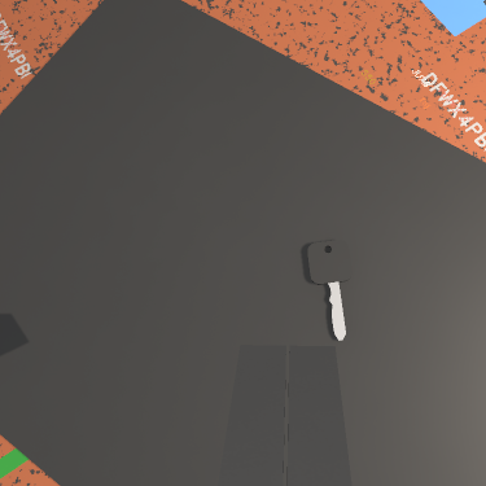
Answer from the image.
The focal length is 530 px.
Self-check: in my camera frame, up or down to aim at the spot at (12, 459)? down
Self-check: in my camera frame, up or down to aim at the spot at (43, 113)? up
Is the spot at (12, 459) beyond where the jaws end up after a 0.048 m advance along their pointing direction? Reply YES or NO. YES
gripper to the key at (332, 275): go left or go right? right
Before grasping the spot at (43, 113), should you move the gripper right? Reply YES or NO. NO
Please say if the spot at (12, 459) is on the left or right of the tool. left
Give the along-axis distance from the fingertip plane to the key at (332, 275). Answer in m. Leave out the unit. 0.123
